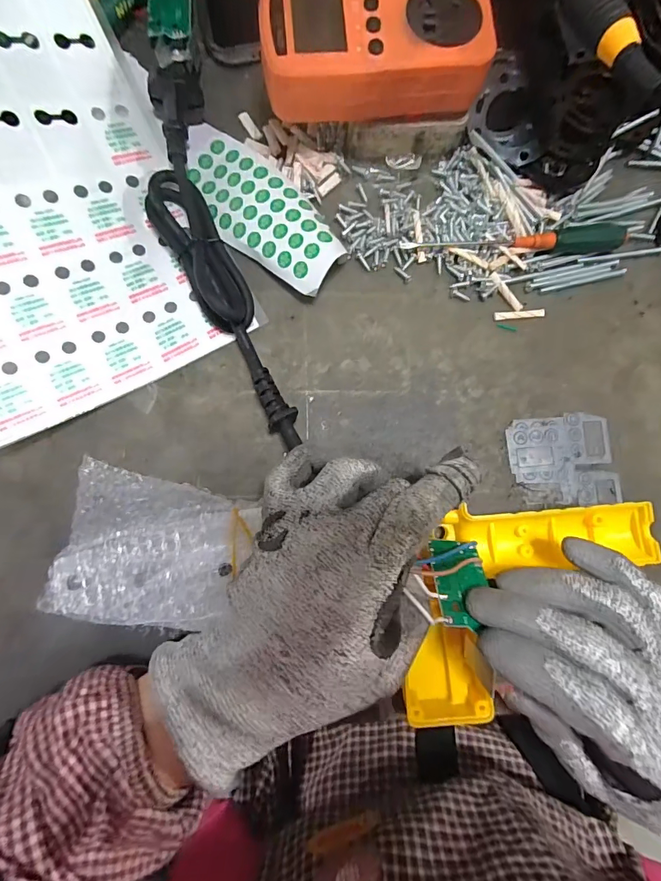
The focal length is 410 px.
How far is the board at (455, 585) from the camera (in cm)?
21.7
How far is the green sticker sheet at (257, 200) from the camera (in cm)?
26.6
